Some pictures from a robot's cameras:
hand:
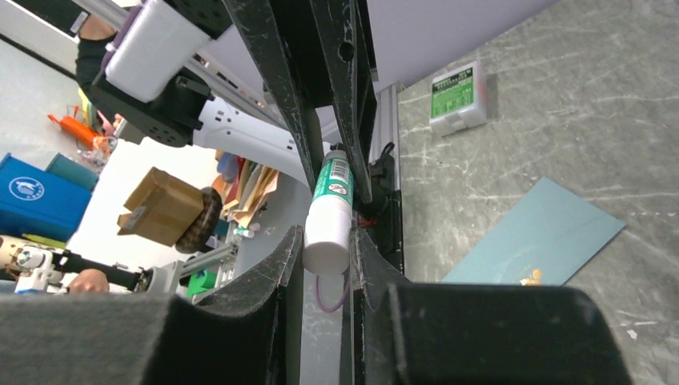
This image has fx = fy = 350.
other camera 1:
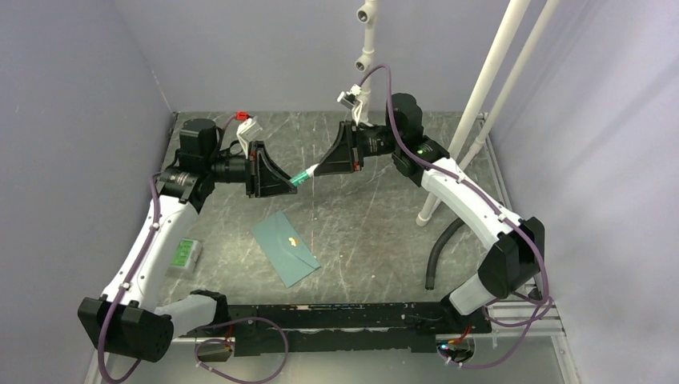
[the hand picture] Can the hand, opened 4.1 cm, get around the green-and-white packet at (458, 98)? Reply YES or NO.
NO.

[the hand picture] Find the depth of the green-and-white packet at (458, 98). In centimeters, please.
56.6

